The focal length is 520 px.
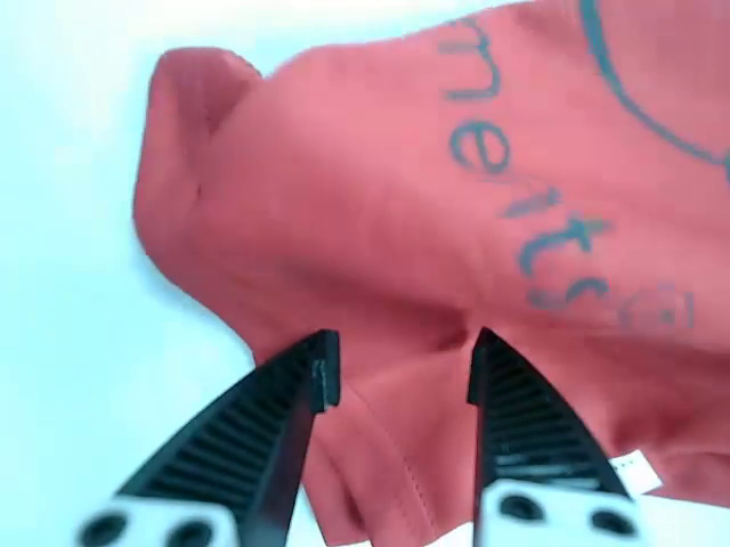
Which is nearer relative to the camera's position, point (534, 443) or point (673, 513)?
point (534, 443)

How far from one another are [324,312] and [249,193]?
0.039 m

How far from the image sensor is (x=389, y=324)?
0.473ft

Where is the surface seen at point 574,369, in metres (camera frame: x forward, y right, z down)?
(0.154, 0.065, 0.030)

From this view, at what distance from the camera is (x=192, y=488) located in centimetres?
8.1

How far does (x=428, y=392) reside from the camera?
151 mm

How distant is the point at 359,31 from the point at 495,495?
10.3cm

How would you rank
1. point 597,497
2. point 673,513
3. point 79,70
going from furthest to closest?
point 673,513 > point 79,70 > point 597,497

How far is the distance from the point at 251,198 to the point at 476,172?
0.191 feet

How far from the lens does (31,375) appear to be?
0.495 ft

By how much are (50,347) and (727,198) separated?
0.627 ft

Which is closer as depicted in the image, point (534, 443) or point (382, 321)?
point (534, 443)

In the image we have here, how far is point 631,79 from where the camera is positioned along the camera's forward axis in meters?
0.136

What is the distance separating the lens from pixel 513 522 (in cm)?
7.2

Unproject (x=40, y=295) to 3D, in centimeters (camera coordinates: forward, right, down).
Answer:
(14.2, -8.5, 0.8)

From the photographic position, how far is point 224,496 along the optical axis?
0.081m

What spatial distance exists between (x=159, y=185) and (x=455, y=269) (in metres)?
0.078

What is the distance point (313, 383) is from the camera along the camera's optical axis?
0.117 meters

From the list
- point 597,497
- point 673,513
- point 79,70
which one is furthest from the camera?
point 673,513

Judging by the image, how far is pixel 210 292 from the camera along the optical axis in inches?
5.37

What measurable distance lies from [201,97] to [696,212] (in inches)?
5.22

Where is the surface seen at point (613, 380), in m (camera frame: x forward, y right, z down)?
(0.154, 0.077, 0.033)
